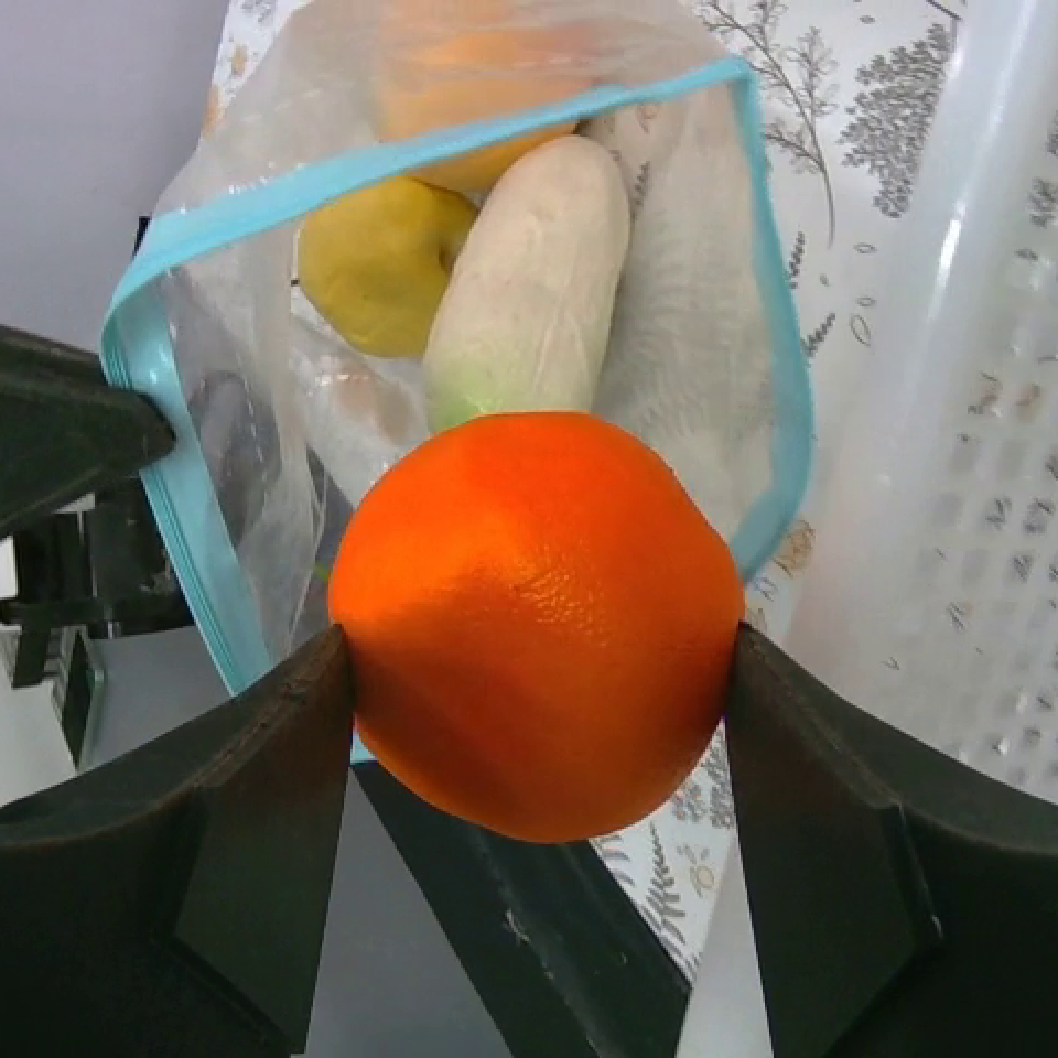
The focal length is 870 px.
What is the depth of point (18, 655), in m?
0.96
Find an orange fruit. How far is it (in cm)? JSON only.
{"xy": [536, 596], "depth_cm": 12.4}
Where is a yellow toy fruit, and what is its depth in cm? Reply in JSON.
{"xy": [380, 252], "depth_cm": 33.2}
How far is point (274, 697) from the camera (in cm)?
10.9
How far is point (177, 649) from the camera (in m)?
0.66
